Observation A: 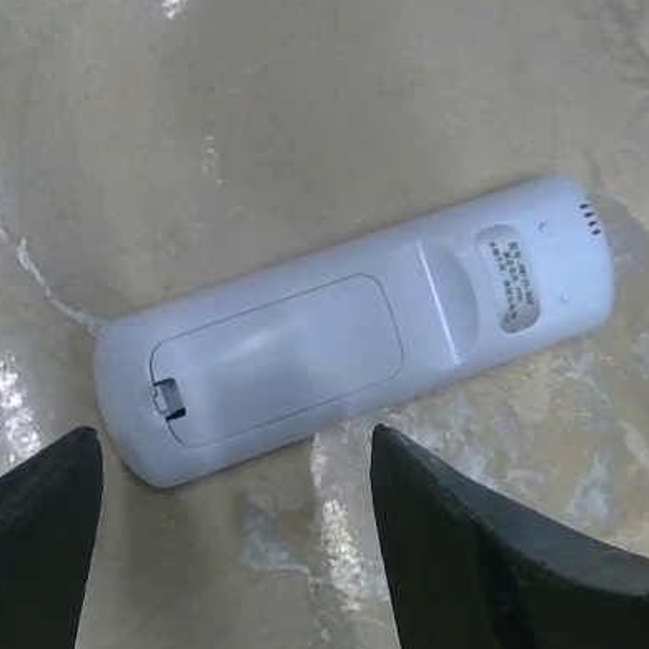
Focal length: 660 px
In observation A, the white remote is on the left.
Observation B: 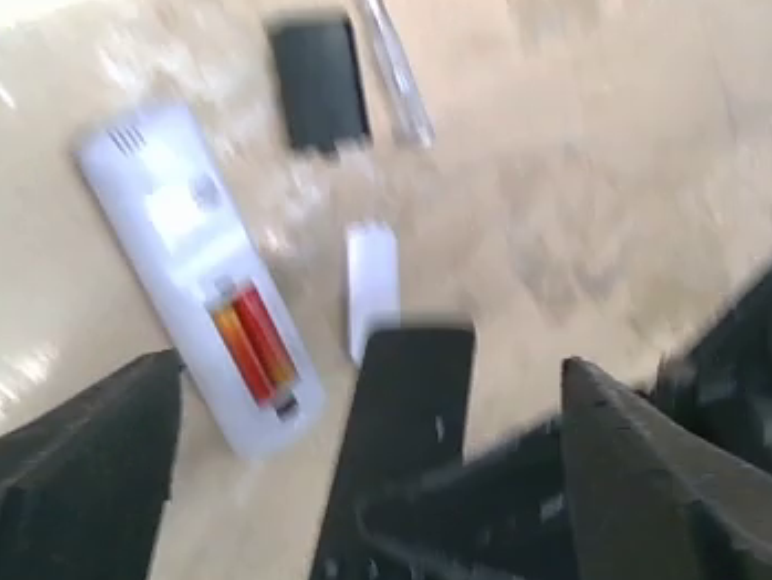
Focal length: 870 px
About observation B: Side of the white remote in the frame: left.
